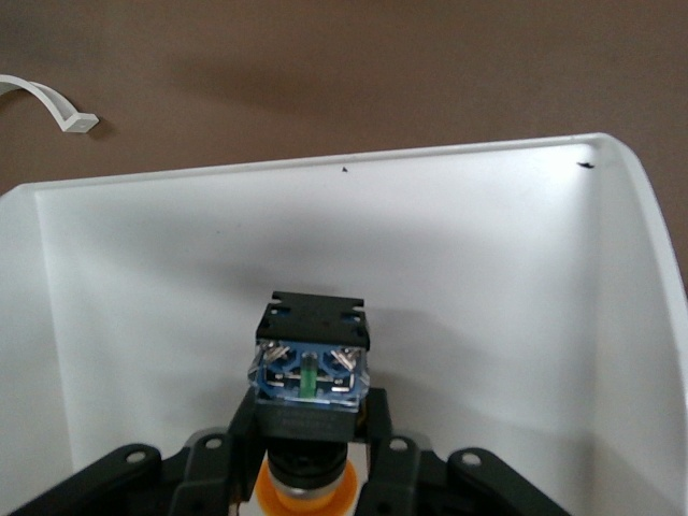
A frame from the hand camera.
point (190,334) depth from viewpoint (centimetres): 21.0
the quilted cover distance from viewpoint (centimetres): Not found
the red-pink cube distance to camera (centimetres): Not visible
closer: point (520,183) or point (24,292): point (520,183)
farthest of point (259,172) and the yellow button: point (259,172)
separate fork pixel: No separate fork in view
